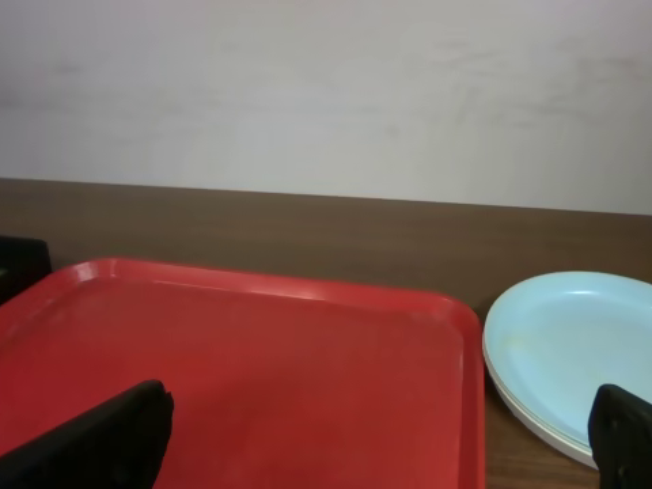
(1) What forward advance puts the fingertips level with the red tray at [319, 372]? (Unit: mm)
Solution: 189
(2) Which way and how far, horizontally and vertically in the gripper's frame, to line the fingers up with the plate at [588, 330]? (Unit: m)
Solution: 0.174 to the right; 0.147 down
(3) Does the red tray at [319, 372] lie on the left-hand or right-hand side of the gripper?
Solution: left
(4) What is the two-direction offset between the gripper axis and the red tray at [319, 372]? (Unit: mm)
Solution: 45 to the left; 155 down
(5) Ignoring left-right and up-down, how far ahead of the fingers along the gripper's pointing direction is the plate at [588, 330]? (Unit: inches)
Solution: 9.1
